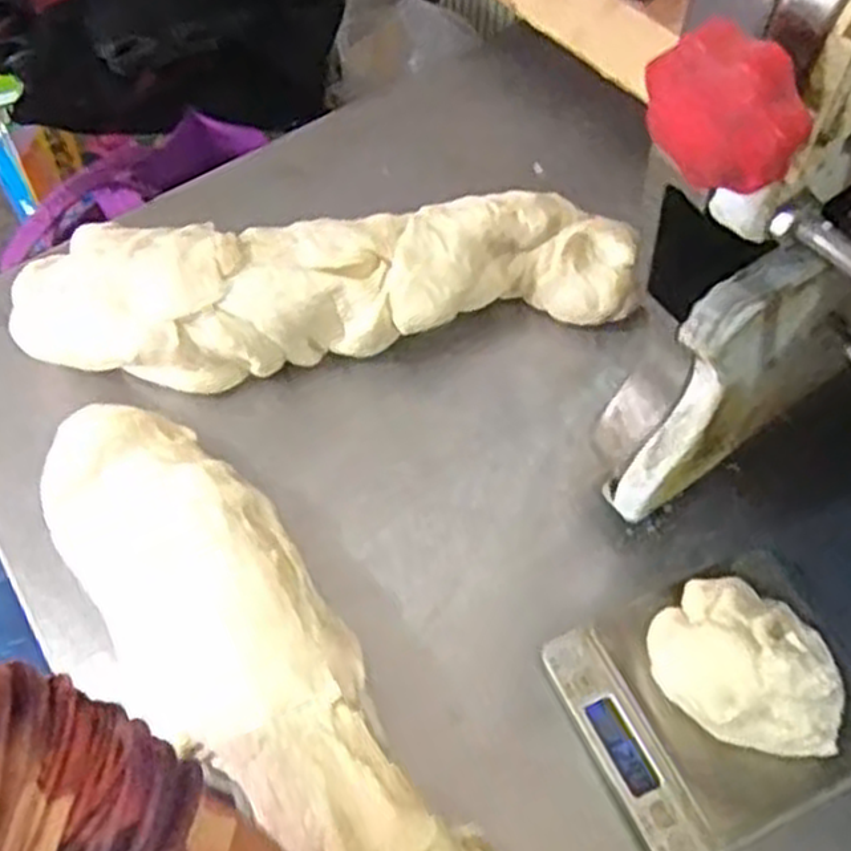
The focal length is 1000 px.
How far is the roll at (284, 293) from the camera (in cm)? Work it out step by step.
Edge pixels: (9, 320), (634, 269)
Real size ≈ 36.3 cm
Apparent size = √((634 - 9)² + (320 - 269)²) = 627 px
Distance = focal length × real size / apparent size = 1000 × 36.3 / 627 = 57.9 cm
